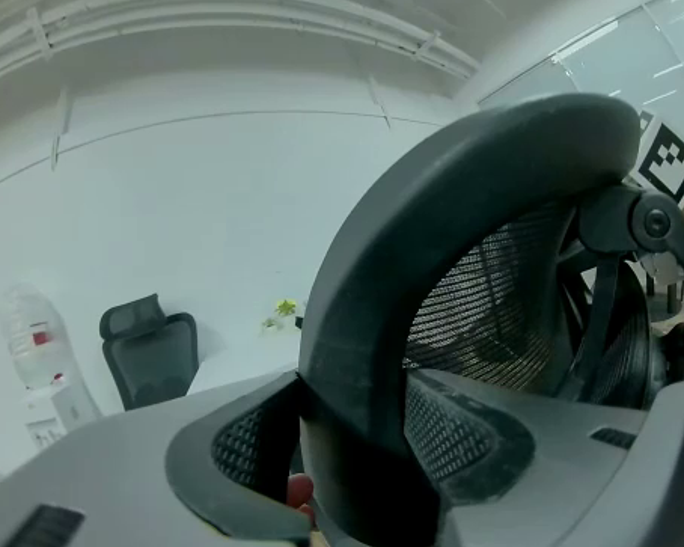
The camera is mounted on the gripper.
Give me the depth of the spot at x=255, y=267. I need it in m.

It's 1.318 metres away.

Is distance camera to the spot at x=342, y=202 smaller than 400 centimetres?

Yes.

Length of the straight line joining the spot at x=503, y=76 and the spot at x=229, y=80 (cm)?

Roughly 316.4 centimetres.

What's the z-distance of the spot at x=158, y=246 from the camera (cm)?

About 109.9 centimetres from the camera.

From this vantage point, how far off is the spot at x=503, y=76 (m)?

Roughly 1.926 metres.

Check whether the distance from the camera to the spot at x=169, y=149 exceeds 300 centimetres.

No.

